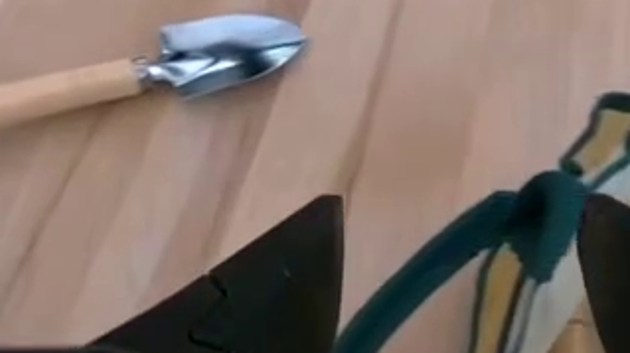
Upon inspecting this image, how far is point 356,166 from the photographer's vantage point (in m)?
0.29

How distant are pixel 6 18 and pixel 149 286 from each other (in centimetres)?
15.4

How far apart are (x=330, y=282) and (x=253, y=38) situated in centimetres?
23.7

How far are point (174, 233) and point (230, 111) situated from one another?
6.2 cm

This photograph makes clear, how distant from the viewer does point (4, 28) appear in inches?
12.61

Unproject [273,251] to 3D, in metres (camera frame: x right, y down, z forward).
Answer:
(-0.005, 0.009, 0.085)

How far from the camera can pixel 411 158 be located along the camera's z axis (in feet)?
0.97

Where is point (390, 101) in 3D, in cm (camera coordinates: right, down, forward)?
(3.7, -3.7, 30.8)

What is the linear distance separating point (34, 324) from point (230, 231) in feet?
0.26

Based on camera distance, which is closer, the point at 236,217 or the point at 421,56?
the point at 236,217

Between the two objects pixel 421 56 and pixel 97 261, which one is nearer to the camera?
pixel 97 261

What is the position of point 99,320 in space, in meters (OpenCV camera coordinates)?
(-0.082, 0.055, 0.269)

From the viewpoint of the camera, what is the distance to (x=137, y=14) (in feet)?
1.07

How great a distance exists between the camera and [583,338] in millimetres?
259

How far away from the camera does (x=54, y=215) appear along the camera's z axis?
28.5 centimetres

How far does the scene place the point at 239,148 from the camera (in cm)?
29.8

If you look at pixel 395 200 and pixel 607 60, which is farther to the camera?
pixel 607 60

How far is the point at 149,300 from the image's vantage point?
272mm

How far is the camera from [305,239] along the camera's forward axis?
8.8 cm

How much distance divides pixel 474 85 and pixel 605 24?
8.9 cm

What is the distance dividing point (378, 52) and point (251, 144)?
0.261 feet
